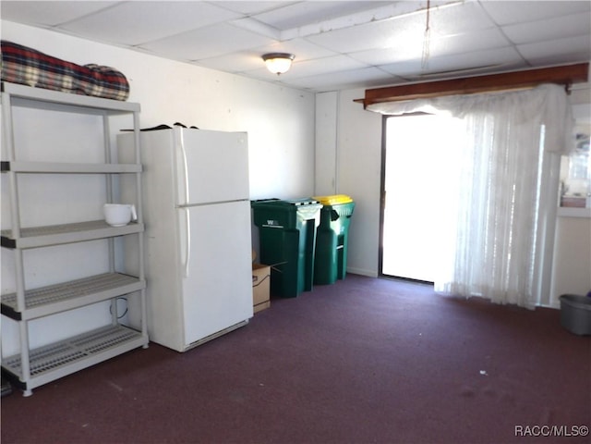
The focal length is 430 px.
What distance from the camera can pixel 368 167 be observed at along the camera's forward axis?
17.4 feet

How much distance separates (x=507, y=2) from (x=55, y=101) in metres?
2.79

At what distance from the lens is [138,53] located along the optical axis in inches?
139

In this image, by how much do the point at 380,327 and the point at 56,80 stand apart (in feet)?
10.2

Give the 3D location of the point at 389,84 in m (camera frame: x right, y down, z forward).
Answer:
(1.09, -1.60, 4.95)

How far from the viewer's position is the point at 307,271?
4.78 m

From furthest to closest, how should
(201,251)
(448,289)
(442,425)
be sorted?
(448,289) > (201,251) > (442,425)

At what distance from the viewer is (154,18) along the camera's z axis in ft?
9.07

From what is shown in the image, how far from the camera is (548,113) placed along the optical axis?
3.89m

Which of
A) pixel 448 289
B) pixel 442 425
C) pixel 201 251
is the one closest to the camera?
pixel 442 425

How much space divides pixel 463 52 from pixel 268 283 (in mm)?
2757

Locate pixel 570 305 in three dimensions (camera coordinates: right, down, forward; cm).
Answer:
(233, 71, 360)

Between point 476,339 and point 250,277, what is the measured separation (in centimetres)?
198

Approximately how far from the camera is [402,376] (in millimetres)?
2924

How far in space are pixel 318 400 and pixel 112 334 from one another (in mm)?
1762

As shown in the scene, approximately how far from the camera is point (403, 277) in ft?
17.4

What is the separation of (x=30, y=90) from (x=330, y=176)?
3751 mm

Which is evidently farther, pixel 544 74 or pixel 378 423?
pixel 544 74

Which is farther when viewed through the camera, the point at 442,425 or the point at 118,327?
the point at 118,327

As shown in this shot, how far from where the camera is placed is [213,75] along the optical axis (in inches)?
166

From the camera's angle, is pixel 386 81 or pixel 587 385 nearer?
pixel 587 385

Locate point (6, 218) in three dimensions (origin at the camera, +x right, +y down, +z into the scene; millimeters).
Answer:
(-1927, -22, 2840)

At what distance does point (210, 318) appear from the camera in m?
3.41
